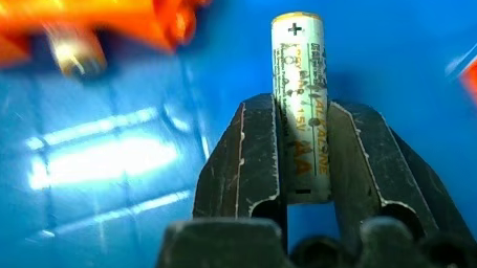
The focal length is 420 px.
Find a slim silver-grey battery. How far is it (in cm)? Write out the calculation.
Position in the image: (298, 98)
Edge pixels: (296, 13), (305, 203)
Size in pixels = sqrt((305 - 296)**2 + (203 - 13)**2) = 190 px
Physical size ~ 5.1 cm
Distance from the camera = focal length * physical size / size in pixels = 420 * 5.1 / 190 = 11.3 cm
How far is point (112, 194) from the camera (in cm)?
12.5
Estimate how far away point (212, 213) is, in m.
0.065
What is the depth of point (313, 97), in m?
0.103
